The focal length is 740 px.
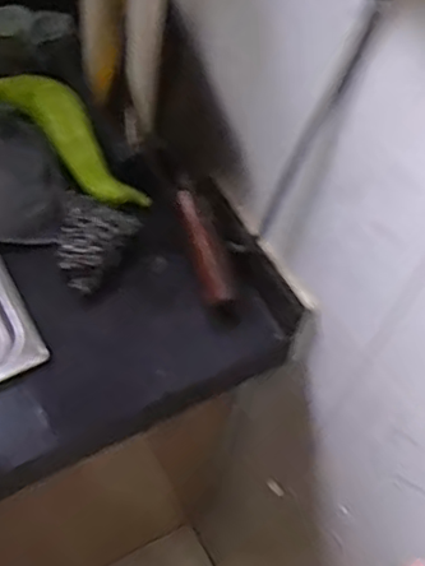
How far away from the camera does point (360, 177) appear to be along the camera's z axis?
1.648ft

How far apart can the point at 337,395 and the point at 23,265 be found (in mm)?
302

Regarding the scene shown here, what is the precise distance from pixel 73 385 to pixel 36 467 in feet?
0.233

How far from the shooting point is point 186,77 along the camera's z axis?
66.1 centimetres

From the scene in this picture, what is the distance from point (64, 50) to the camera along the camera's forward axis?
0.766 metres

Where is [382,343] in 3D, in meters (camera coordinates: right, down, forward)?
(0.125, 0.044, 0.566)

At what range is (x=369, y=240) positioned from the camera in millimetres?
521

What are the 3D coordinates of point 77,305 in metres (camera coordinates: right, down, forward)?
(-0.118, 0.019, 0.638)

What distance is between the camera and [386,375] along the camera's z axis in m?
0.576

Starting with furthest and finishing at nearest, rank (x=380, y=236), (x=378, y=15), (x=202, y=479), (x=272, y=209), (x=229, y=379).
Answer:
1. (x=202, y=479)
2. (x=229, y=379)
3. (x=272, y=209)
4. (x=380, y=236)
5. (x=378, y=15)

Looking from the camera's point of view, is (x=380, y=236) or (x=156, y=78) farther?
(x=156, y=78)

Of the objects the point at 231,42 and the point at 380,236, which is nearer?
the point at 380,236

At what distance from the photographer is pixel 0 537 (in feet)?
3.710

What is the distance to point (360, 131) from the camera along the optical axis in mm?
483

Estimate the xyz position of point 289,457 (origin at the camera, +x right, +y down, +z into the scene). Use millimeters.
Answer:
(127, 294, 1284)

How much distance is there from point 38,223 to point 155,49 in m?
0.190

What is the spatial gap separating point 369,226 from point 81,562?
0.904m

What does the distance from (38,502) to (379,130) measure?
2.970ft

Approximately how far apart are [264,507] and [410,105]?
0.969 metres

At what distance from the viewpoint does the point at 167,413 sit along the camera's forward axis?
640 millimetres

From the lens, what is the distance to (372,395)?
60.2 centimetres

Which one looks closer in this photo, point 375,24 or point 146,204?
point 375,24

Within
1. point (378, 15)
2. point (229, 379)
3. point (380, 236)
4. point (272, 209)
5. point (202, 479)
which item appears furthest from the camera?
point (202, 479)
